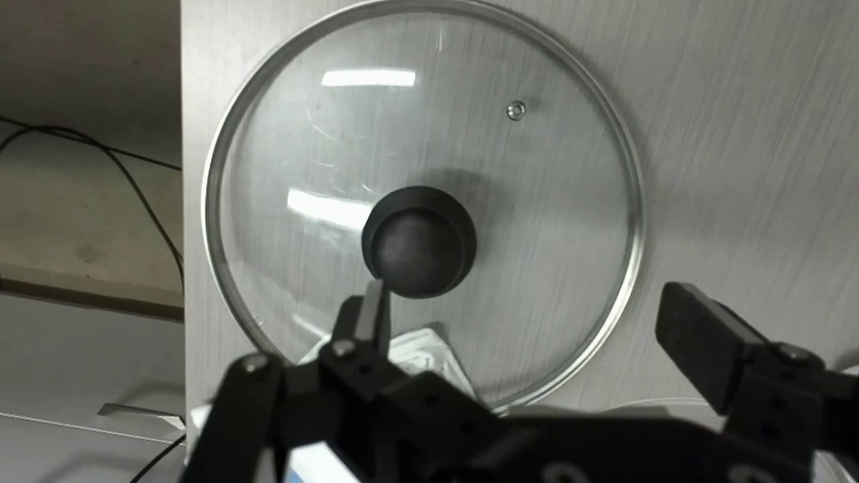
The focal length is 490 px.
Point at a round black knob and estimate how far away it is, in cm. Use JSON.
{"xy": [419, 235], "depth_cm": 22.4}
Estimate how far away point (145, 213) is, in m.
1.144
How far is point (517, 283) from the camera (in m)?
0.296
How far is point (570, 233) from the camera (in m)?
0.283
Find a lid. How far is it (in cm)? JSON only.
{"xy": [421, 165], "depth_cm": 27.5}
